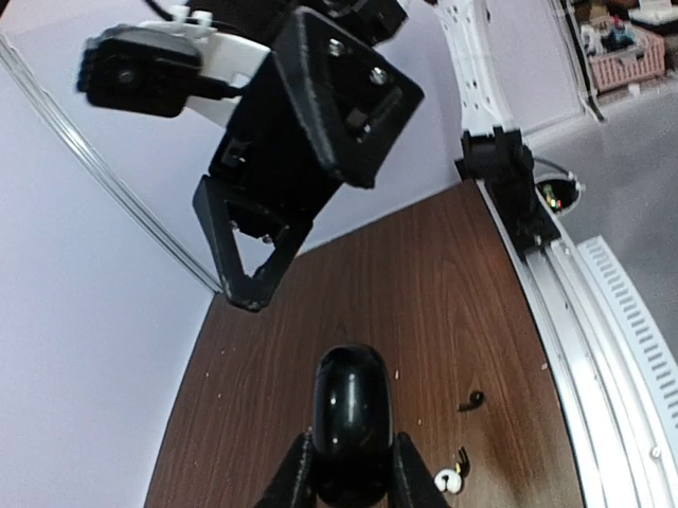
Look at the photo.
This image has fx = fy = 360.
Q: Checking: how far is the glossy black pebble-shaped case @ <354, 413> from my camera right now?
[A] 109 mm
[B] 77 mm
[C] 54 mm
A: [B] 77 mm
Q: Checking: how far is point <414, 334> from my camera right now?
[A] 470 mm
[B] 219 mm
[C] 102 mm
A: [A] 470 mm
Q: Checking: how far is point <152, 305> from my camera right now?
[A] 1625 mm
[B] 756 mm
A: [B] 756 mm
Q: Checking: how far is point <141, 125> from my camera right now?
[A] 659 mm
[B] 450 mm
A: [A] 659 mm
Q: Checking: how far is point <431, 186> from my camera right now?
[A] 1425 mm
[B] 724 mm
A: [B] 724 mm
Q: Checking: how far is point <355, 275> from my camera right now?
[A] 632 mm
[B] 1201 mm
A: [A] 632 mm
